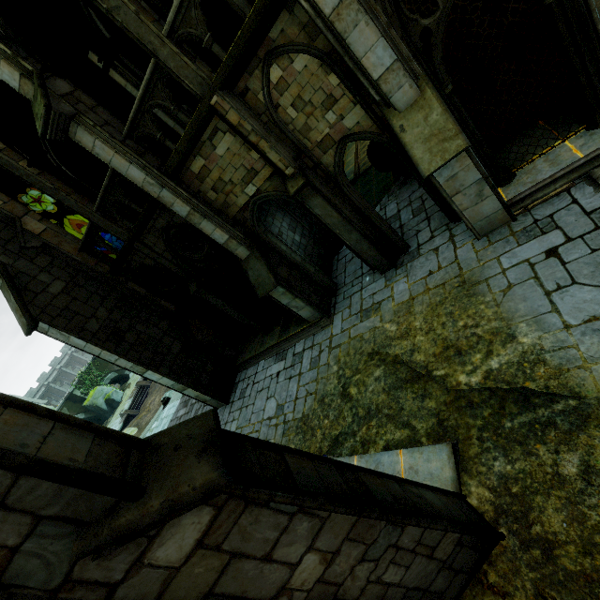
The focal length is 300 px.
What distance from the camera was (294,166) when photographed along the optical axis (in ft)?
24.8

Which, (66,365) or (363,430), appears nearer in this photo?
(363,430)

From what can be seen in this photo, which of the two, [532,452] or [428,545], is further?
[532,452]

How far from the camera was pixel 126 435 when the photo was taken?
2465 mm

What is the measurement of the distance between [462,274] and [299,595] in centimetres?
685

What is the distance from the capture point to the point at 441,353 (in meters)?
6.55

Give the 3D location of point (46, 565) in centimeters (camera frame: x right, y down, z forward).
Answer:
(-161, 169, 191)

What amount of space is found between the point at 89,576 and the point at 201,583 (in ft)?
2.70

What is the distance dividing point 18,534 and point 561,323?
278 inches

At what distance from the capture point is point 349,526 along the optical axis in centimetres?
286

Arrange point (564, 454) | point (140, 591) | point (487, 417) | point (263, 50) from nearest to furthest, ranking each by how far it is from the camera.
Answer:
point (140, 591)
point (564, 454)
point (487, 417)
point (263, 50)

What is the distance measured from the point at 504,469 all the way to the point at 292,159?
7.56 m

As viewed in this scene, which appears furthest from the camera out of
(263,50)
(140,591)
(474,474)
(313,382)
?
(313,382)

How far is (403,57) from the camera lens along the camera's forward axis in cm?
562

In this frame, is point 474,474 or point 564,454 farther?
point 474,474

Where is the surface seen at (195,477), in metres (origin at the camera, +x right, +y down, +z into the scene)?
(-0.74, 1.26, 2.12)

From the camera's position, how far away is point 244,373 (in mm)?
13539

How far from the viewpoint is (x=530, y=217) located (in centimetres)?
670

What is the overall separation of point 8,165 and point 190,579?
12.0m

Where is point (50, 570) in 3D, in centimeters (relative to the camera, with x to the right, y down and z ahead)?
(-160, 173, 192)

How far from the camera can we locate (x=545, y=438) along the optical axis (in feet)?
14.3

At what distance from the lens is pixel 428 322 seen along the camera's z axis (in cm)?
727

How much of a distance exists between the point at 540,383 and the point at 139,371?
1247 cm
